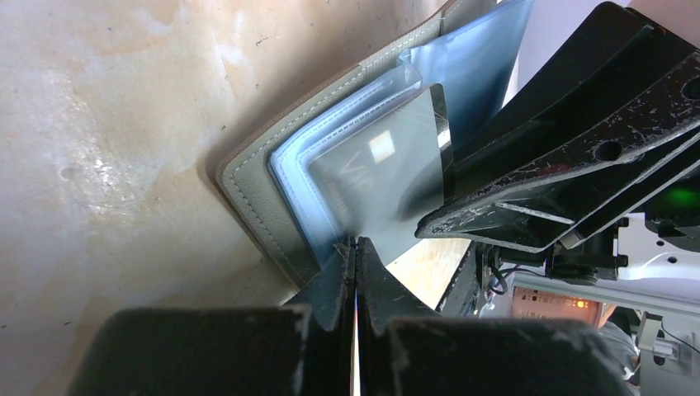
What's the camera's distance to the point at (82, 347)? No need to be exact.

It's roughly 3 inches from the lens.

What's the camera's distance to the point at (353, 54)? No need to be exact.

It's roughly 6 inches from the lens.

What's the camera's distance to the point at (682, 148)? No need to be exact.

It's roughly 5 inches from the lens.

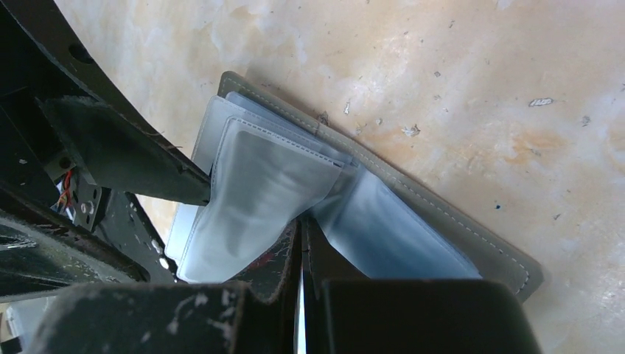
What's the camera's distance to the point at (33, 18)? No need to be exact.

It's roughly 5 inches from the lens.

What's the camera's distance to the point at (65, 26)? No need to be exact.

It's roughly 5 inches from the lens.

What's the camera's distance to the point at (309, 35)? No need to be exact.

It's roughly 6 inches from the lens.

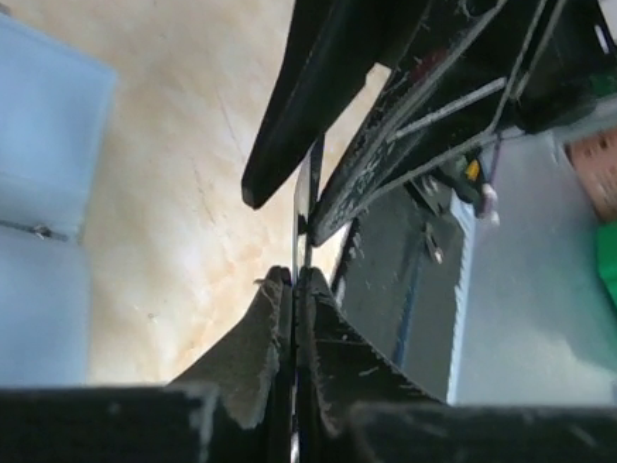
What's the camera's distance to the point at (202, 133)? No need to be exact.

It's roughly 12 inches from the lens.

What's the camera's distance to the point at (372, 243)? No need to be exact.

It's roughly 15 inches from the lens.

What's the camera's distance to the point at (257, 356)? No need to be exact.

It's roughly 4 inches from the lens.

